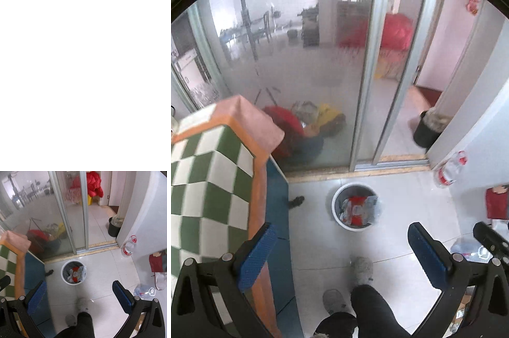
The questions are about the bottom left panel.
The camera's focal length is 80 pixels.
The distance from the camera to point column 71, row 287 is 90.3 cm.
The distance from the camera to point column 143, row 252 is 77.2 cm.
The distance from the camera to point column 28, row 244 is 51.5 cm.
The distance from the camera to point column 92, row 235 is 125.8 cm.
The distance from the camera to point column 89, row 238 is 123.7 cm.
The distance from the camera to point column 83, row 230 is 79.9 cm.
